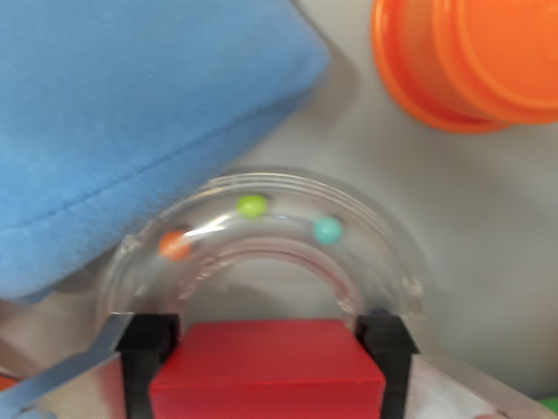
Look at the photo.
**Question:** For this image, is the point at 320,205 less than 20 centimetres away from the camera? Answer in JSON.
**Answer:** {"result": true}

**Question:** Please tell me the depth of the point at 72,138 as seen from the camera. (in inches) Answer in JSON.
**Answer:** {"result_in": 2.7}

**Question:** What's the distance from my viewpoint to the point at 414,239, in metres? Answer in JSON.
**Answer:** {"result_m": 0.120}

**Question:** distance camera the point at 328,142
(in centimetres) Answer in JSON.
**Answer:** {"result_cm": 11.2}

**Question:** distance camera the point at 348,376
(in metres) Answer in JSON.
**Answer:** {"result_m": 0.089}

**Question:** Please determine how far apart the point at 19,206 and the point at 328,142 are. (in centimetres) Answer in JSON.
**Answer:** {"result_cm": 7.1}

